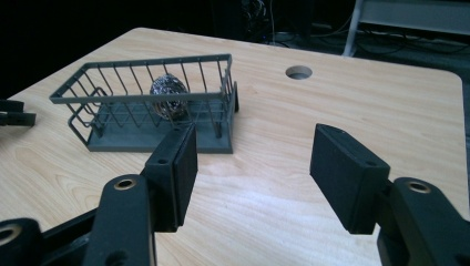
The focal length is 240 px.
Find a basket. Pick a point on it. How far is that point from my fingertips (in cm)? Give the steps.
Where the fingertips would meet: pixel (253, 146), depth ≈ 11.2 cm
Basket: pixel (116, 123), depth ≈ 37.2 cm
Forward = object depth − fingertip depth = 37.2 − 11.2 = 26.0 cm
Right of the fingertips ≈ -19.1 cm
Down from the fingertips ≈ -2.1 cm
Straight-line distance = √(forward² + right² + down²) = √(26.0² + (-19.1)² + (-2.1)²) = 32.3 cm
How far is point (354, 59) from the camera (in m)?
0.467
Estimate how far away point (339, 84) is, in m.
0.419
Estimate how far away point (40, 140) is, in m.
0.411
